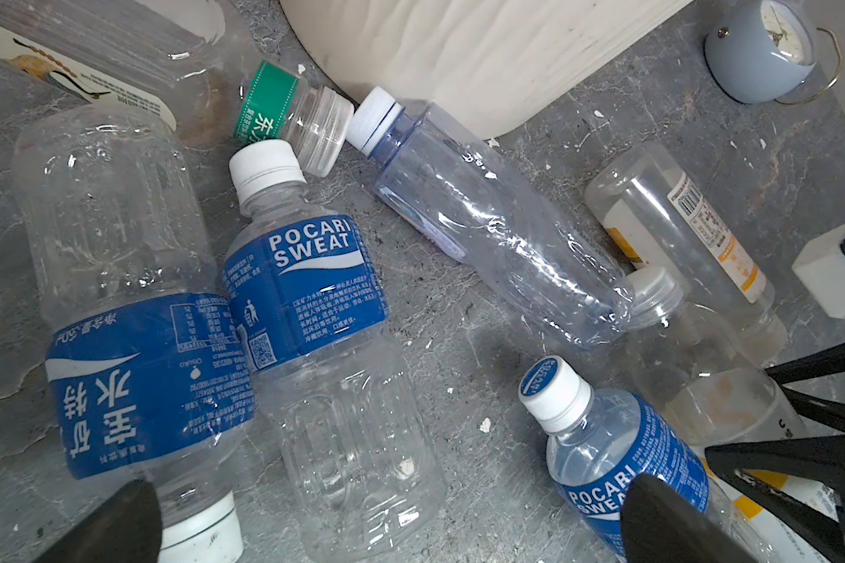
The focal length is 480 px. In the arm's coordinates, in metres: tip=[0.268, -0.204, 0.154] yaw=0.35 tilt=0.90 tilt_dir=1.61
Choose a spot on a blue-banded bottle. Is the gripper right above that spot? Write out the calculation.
Blue-banded bottle: at (141, 366)
Spot straight below the gripper: (276, 471)
Error right in the image ≈ -0.056 m
Error up in the image ≈ 0.033 m
Image right, in the arm's axes = (cos(yaw), sin(yaw)) = (cos(0.35), sin(0.35)) = (0.939, 0.343)
Image up, in the arm's axes = (-sin(yaw), cos(yaw)) = (-0.343, 0.939)
Move = error right * image right + error up * image up = -0.056 * (0.939, 0.343) + 0.033 * (-0.343, 0.939) = (-0.064, 0.012) m
Target = tip + move = (0.268, -0.204) + (-0.064, 0.012) = (0.204, -0.192) m
Distance to move = sqrt((-0.064)^2 + 0.012^2) = 0.065 m
Lined up (within 0.02 m)? 0.065 >= 0.02, so no
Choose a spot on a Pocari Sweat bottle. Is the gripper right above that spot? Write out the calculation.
Pocari Sweat bottle: at (309, 336)
Spot straight below the gripper: (276, 471)
Error right in the image ≈ -0.002 m
Error up in the image ≈ 0.047 m
Image right, in the arm's axes = (cos(yaw), sin(yaw)) = (cos(0.35), sin(0.35)) = (0.939, 0.343)
Image up, in the arm's axes = (-sin(yaw), cos(yaw)) = (-0.343, 0.939)
Move = error right * image right + error up * image up = -0.002 * (0.939, 0.343) + 0.047 * (-0.343, 0.939) = (-0.018, 0.043) m
Target = tip + move = (0.268, -0.204) + (-0.018, 0.043) = (0.250, -0.161) m
Distance to move = sqrt((-0.018)^2 + 0.043^2) = 0.047 m
Lined up (within 0.02 m)? 0.047 >= 0.02, so no
